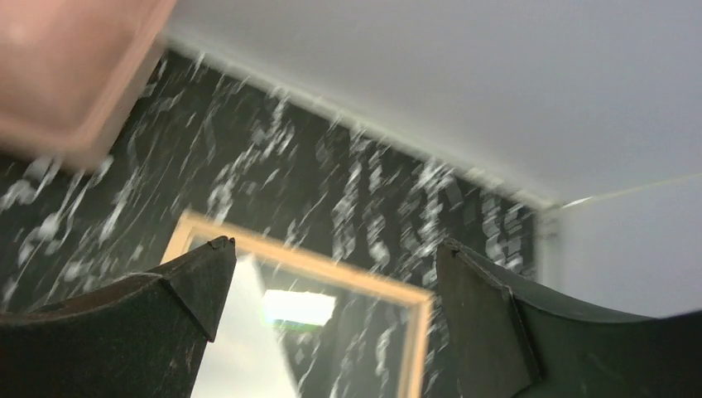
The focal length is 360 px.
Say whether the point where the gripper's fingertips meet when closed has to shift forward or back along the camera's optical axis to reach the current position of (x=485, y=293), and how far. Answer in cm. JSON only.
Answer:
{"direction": "back", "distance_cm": 5.3}

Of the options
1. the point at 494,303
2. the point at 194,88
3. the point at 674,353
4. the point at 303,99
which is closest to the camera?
the point at 674,353

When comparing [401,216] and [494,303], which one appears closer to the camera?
[494,303]

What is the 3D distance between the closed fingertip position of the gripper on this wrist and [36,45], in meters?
0.209

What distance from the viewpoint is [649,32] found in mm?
340

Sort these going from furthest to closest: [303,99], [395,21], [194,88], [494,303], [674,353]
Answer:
1. [303,99]
2. [194,88]
3. [395,21]
4. [494,303]
5. [674,353]

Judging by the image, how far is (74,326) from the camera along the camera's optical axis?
62 mm

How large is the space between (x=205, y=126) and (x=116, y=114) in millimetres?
118

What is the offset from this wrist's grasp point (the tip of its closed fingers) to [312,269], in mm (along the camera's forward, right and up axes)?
(299, -41, -66)

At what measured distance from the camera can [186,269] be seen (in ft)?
0.343

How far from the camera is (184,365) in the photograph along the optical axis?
10.3cm

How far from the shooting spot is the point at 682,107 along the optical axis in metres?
0.415

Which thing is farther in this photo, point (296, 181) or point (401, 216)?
point (401, 216)

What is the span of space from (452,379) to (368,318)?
155 millimetres

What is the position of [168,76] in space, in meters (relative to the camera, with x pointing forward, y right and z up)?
(0.437, -0.225, 0.154)

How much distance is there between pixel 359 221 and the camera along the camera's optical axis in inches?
19.72

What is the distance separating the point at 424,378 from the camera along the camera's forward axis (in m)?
0.480

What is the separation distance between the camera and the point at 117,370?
0.074 m

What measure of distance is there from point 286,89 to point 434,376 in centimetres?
44.6

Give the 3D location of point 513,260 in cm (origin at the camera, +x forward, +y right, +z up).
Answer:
(61.4, 27.8, -10.0)

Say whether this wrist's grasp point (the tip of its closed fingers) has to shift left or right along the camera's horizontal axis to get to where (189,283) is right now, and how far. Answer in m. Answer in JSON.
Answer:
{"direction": "left", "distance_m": 0.040}

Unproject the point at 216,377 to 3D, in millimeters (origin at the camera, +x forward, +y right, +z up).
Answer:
(374, -142, -184)

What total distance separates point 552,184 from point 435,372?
0.389 metres

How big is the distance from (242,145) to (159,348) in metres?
0.393

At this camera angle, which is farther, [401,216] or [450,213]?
[450,213]

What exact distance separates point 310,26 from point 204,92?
0.158 meters

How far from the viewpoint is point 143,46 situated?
0.312 m
